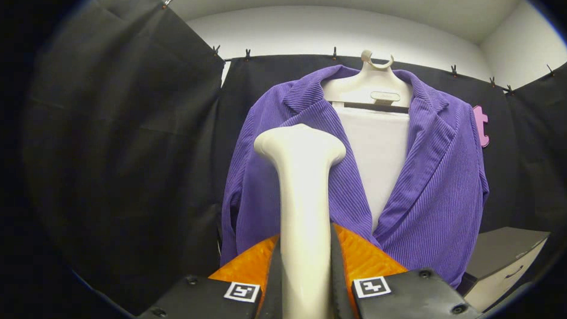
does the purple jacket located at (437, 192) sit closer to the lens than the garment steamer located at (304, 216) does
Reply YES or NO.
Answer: NO
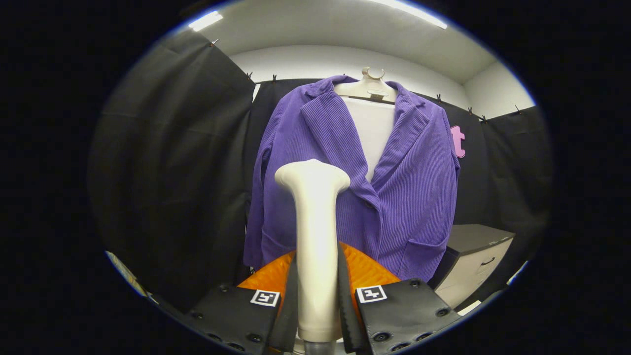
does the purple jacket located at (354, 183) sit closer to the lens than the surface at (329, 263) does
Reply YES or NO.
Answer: NO
